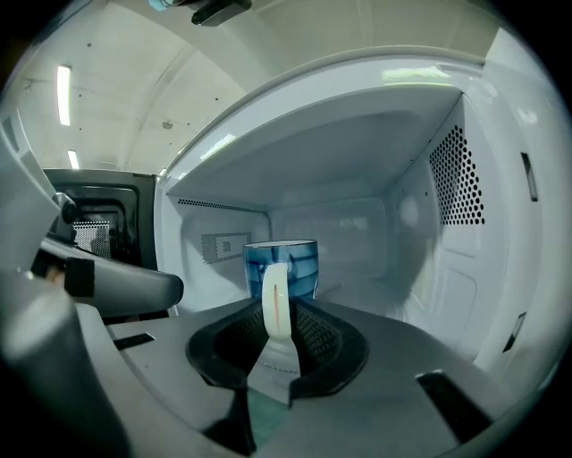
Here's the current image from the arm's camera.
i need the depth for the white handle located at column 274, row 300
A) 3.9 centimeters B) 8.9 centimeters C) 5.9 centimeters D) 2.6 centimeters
B) 8.9 centimeters

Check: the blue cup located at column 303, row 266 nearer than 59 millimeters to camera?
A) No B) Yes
A) No

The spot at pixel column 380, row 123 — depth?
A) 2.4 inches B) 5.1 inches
A) 2.4 inches

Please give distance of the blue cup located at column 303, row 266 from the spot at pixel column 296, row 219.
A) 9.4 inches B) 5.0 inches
A) 9.4 inches

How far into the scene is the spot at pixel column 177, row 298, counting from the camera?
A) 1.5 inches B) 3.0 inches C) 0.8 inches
B) 3.0 inches

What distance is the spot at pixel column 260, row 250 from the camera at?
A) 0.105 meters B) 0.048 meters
A) 0.105 meters

